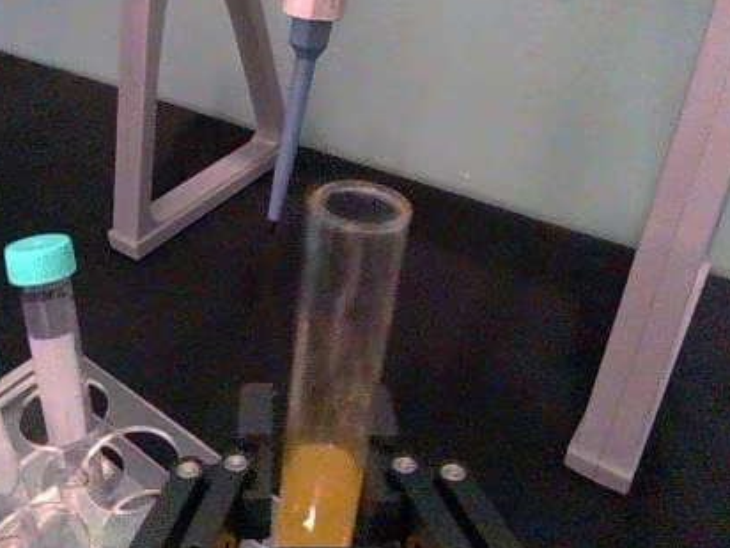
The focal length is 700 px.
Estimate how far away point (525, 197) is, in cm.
45.1
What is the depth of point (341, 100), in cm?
50.2
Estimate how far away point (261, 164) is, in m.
0.497
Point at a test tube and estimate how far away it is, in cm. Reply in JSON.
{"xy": [41, 265], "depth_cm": 22.0}
